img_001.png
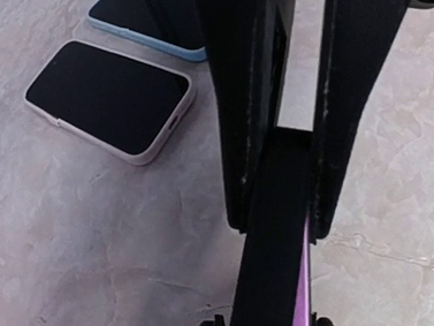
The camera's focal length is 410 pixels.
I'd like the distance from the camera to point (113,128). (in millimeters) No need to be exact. 290
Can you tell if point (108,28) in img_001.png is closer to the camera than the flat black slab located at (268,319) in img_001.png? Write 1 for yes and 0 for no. 0
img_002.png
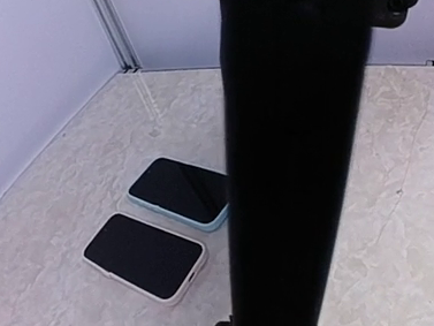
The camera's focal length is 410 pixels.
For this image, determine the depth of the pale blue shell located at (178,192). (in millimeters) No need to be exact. 485
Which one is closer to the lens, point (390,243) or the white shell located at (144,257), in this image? point (390,243)
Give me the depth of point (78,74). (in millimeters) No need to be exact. 798
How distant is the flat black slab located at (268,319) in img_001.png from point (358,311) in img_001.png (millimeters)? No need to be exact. 150
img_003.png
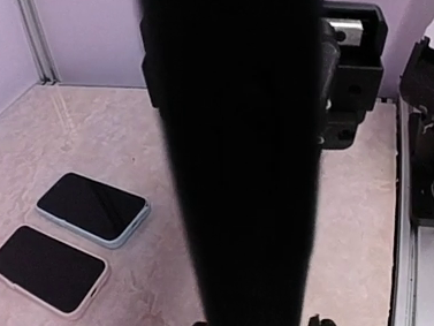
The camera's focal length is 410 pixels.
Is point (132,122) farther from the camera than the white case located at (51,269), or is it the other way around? point (132,122)
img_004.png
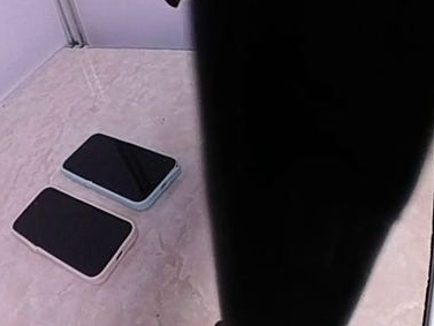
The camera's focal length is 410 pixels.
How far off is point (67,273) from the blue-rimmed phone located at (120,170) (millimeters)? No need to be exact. 134
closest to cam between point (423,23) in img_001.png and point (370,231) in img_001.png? point (370,231) in img_001.png
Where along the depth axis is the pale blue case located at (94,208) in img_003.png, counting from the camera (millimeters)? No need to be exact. 469
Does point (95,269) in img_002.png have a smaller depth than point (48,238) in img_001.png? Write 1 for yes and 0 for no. 0
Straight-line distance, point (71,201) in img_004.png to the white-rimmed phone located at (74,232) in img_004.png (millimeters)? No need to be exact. 46
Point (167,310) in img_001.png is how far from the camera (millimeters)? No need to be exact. 227
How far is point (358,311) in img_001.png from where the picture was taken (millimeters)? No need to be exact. 201
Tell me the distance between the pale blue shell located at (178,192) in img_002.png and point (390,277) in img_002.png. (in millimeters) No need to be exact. 262
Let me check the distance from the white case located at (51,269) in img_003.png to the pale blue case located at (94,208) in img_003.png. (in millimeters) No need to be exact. 93
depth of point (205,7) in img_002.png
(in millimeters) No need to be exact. 718
